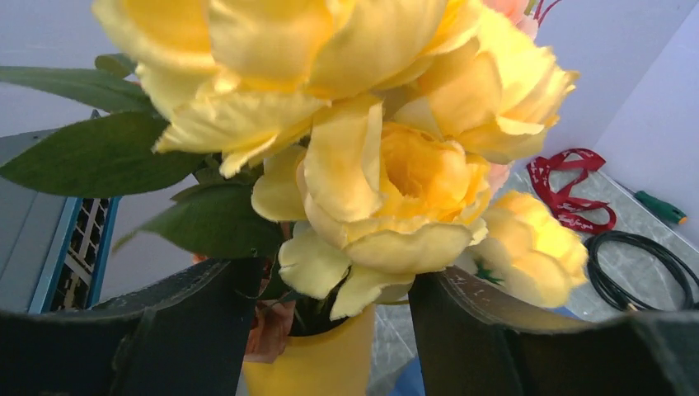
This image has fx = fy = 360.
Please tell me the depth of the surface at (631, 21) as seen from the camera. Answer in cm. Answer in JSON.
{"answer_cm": 52.5}
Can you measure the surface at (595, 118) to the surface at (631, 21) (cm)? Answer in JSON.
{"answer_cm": 19.8}
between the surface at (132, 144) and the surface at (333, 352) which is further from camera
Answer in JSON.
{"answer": "surface at (333, 352)"}
